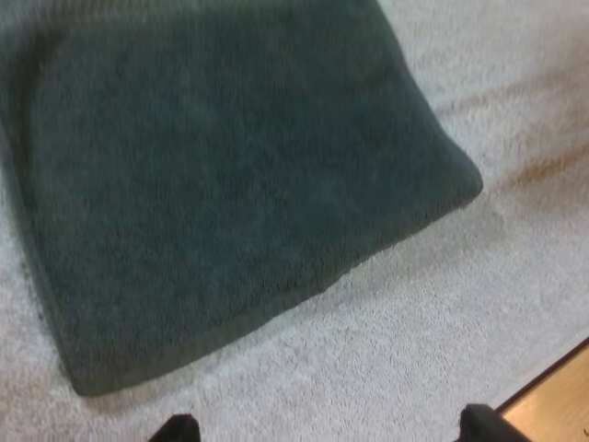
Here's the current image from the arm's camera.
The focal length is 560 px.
Tell me which of pixel (541, 16) and pixel (33, 408) is more distant from the lens. -> pixel (541, 16)
For this image, determine the depth of pixel (568, 173). Measure in centimeters. -> 44.5 centimeters
At what distance from the camera does pixel (473, 377) appear, in centimeters? -> 37.3 centimeters
How far from the camera would you say pixel (452, 187) is, in centimeters? -> 40.1 centimeters
